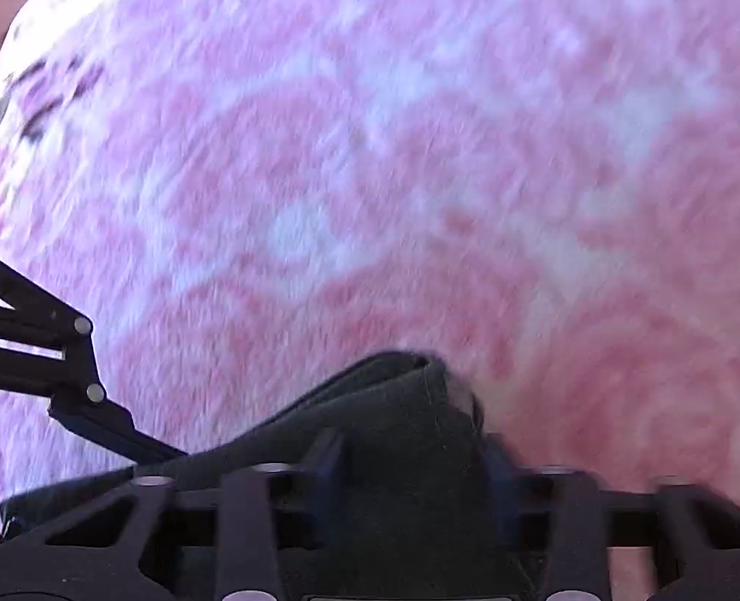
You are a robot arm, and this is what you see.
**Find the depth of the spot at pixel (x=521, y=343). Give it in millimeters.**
roughly 192 millimeters

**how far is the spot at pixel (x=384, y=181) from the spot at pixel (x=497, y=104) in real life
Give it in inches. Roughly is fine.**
roughly 3 inches

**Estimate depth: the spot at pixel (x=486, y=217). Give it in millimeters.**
roughly 220 millimeters

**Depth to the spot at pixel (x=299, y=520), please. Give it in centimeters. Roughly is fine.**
roughly 8 centimeters

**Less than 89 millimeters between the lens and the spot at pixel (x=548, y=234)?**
no

